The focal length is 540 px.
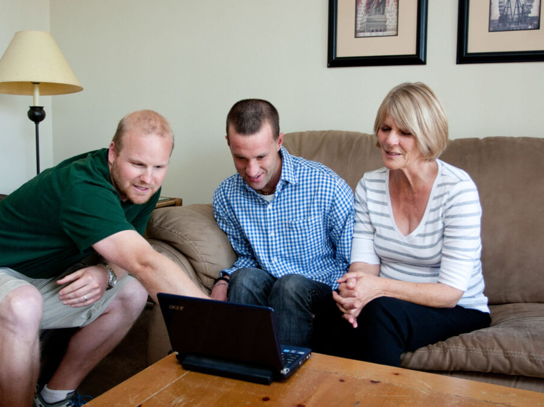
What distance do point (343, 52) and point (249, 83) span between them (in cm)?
49

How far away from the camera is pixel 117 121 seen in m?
3.02

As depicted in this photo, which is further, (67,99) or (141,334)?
(67,99)

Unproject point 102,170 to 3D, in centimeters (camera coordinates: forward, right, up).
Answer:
(162, -51, 10)

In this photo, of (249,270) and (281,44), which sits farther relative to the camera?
(281,44)

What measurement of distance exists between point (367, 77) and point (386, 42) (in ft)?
0.54

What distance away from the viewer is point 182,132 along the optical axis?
2849 mm

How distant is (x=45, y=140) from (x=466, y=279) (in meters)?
2.57

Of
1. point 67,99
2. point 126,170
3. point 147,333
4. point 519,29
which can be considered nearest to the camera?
point 126,170

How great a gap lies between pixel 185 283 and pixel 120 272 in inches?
20.9

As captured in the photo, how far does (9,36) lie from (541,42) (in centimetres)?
259

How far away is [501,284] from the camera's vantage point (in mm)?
1879

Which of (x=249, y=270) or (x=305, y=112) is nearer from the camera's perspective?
(x=249, y=270)

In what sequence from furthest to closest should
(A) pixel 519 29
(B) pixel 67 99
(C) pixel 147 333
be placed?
(B) pixel 67 99 → (C) pixel 147 333 → (A) pixel 519 29

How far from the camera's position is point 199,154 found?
9.27 feet

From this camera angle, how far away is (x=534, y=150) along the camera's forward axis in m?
1.97

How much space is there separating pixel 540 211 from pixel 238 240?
3.49 feet

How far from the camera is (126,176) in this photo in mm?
1594

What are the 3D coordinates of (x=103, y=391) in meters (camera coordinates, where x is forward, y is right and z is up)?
(1.96, -0.61, -0.69)

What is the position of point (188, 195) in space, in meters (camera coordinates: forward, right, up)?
(2.90, -0.45, 0.05)

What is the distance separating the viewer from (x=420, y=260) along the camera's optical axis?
64.4 inches

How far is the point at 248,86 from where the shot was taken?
2682 mm

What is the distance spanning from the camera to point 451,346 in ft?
4.85
